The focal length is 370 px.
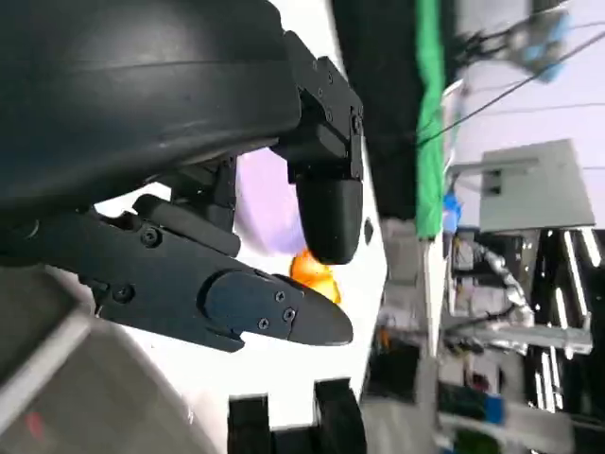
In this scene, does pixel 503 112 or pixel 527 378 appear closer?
pixel 503 112

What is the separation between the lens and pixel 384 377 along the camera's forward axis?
8.056 feet

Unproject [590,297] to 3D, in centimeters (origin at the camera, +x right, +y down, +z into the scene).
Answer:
(307.2, 75.4, 400.0)

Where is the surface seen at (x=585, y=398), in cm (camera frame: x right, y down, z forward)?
(317.3, 195.2, 420.2)

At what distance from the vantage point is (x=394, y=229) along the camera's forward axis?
111.3cm

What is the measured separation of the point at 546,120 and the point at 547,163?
706 millimetres

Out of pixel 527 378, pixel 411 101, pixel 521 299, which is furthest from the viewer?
pixel 527 378

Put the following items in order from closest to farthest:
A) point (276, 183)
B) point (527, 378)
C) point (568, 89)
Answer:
point (276, 183) → point (568, 89) → point (527, 378)

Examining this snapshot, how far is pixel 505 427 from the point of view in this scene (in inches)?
175.38

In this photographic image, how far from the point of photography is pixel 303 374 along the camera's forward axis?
47.5 centimetres

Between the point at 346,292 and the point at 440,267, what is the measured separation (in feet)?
3.218

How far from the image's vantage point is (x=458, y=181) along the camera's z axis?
156.9cm

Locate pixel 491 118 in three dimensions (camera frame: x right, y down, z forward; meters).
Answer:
(1.016, -0.611, 2.050)

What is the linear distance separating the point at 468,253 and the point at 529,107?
1.013m

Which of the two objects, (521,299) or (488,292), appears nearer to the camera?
(521,299)

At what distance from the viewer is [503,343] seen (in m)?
2.308

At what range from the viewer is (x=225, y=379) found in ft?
1.068

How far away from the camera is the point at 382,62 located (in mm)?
825

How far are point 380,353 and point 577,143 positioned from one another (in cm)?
172.7

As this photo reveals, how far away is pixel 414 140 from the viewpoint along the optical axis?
0.923m

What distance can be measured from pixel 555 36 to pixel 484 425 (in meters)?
4.848

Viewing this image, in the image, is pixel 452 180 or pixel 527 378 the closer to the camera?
pixel 452 180

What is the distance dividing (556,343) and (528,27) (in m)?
1.907
